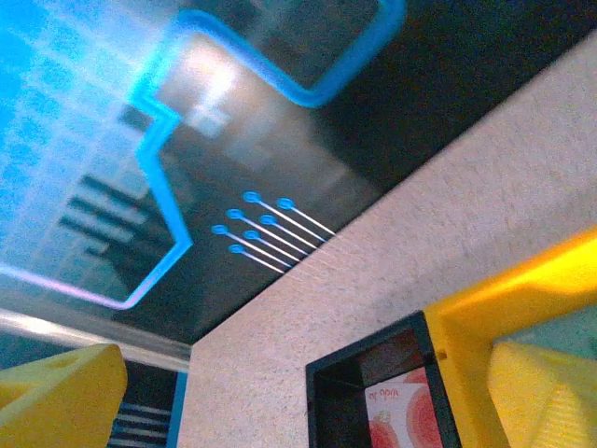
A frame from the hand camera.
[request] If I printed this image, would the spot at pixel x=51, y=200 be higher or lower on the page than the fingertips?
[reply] higher
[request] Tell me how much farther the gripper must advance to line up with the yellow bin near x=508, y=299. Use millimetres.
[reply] 113
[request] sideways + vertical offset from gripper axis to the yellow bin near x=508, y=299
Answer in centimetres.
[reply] right: 12.7, down: 6.6
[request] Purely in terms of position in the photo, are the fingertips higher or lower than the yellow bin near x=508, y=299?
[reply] lower
